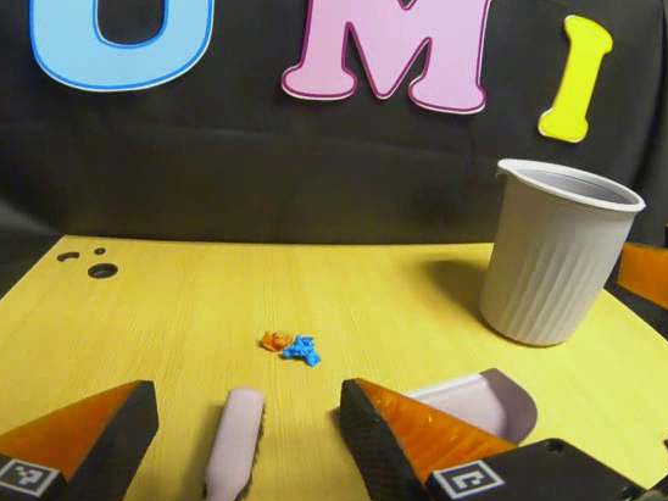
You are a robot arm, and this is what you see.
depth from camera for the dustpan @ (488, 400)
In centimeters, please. roughly 41.1 cm
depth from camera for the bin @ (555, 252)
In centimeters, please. roughly 44.8 cm
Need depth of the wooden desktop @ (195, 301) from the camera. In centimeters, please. roughly 53.3 cm
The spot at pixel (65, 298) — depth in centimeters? roughly 47.1 cm
